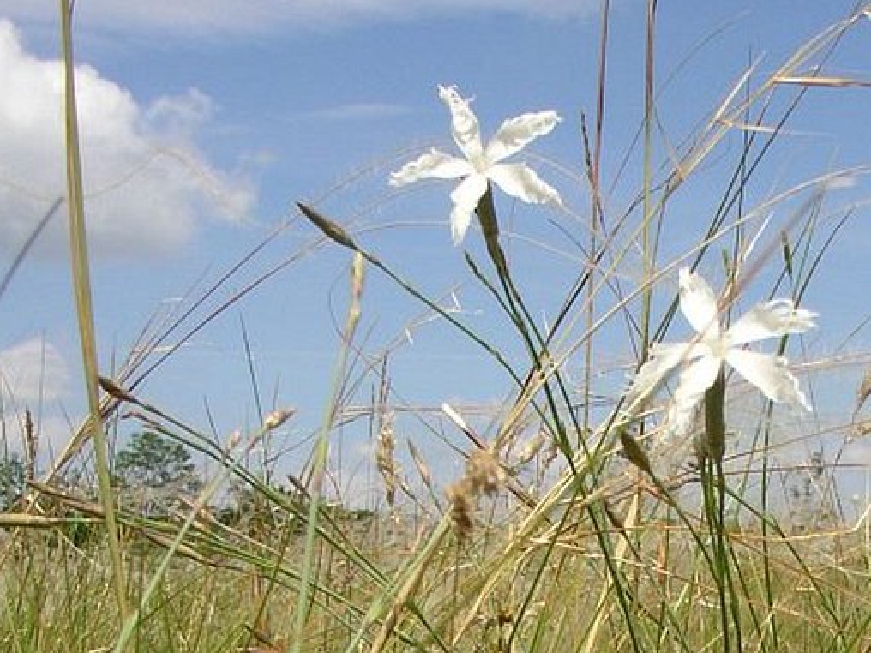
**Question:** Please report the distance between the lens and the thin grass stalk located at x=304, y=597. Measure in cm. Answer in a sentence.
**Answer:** The thin grass stalk located at x=304, y=597 has a depth from the camera of 45.6 cm.

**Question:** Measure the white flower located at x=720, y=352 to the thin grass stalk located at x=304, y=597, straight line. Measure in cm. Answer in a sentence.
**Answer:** From the white flower located at x=720, y=352 to the thin grass stalk located at x=304, y=597 it is 10.2 cm.

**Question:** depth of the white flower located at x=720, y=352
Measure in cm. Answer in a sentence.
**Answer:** The depth of the white flower located at x=720, y=352 is 47.2 cm.

